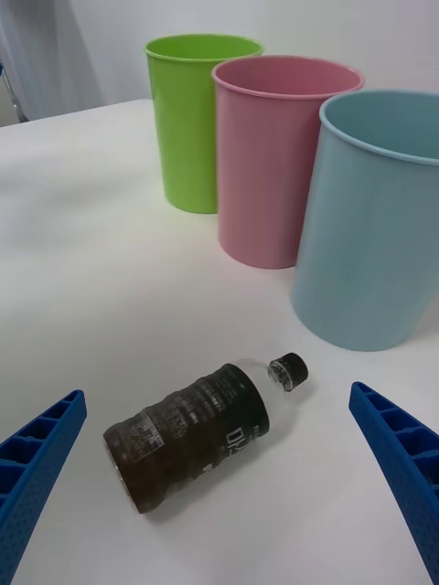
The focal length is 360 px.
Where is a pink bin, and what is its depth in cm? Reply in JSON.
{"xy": [267, 122], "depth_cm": 37.2}
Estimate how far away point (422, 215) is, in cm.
27.8
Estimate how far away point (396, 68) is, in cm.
47.8
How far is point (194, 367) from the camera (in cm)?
39.3
